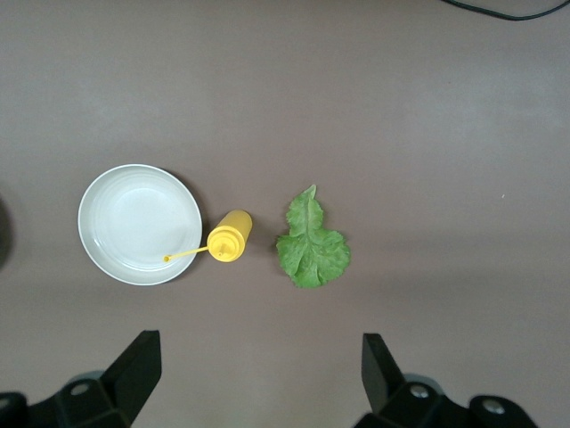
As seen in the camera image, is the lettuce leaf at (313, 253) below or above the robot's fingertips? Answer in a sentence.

The lettuce leaf at (313, 253) appears above the robot's fingertips in the camera image.

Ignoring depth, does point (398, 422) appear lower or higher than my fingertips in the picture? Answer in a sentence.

In the picture, point (398, 422) appears lower than the fingertips.

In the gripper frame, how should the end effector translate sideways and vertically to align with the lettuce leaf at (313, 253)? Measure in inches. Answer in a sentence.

To line the gripper up with the lettuce leaf at (313, 253) in its own frame, it should move 2 inches to the right and 2 inches down.

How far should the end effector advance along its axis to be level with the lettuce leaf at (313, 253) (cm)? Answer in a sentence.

The remaining forward travel before the fingers are even with the lettuce leaf at (313, 253) is 40 centimetres.

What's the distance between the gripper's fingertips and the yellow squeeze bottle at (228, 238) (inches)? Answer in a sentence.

The Euclidean distance from the gripper fingertips to the yellow squeeze bottle at (228, 238) is 11 inches.

